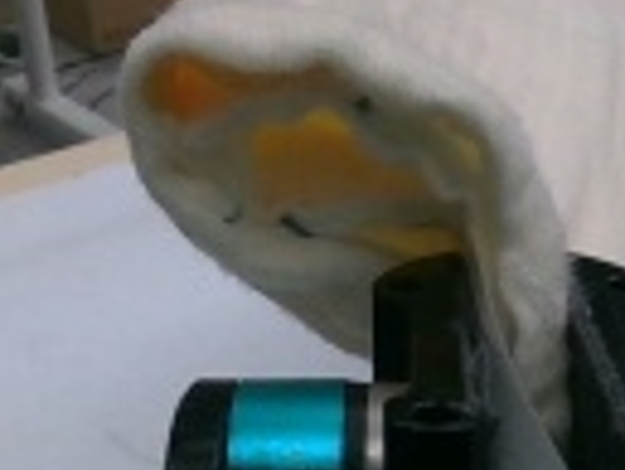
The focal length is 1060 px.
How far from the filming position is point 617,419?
0.254 feet

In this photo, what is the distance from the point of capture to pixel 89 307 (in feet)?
1.451

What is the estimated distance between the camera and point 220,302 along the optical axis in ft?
1.450

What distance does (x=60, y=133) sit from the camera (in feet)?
7.072

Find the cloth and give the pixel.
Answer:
(443, 79)

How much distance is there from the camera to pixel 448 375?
8.2 cm

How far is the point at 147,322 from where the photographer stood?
0.431 metres

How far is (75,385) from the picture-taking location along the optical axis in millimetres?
397

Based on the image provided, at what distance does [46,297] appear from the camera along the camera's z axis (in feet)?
1.480
